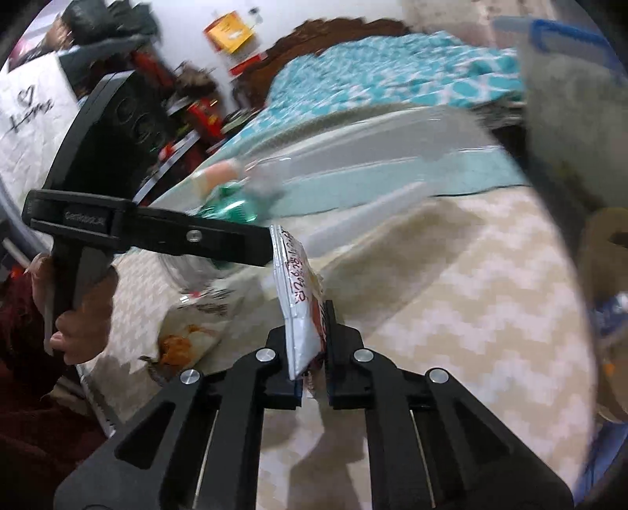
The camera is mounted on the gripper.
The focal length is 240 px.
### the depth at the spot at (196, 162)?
About 192.8 centimeters from the camera.

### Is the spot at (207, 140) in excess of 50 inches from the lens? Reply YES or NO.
YES.

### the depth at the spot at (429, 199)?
The camera is 19.8 centimeters from the spot at (429, 199).

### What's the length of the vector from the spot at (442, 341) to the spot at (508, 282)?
Around 5.9 centimeters, point to point.

